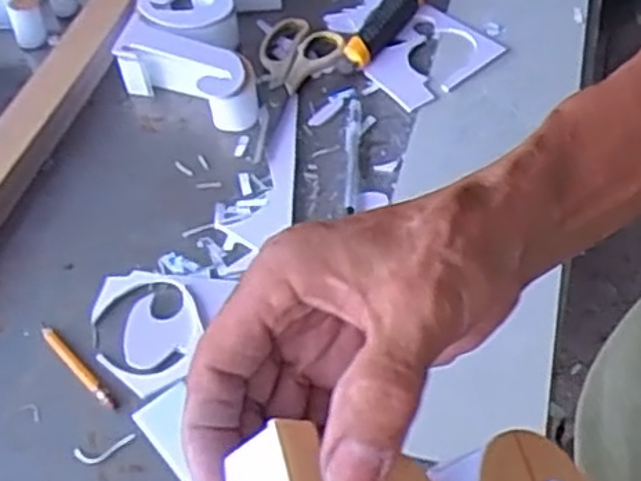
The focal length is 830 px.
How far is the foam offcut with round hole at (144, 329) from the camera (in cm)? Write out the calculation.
Edges: (143, 271), (143, 400)
True size parallel to the image plane ≈ 9.2 cm
Size in pixels = 400 - 271 = 129 px
Distance = focal length · true size / size in pixels = 830 · 9.2 / 129 = 59.2 cm
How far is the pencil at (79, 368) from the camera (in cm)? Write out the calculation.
Edges: (42, 327), (114, 408)
True size parallel to the image plane ≈ 7.4 cm
Size in pixels = √((114 - 42)² + (408 - 327)²) = 108 px
Distance = focal length · true size / size in pixels = 830 · 7.4 / 108 = 56.9 cm
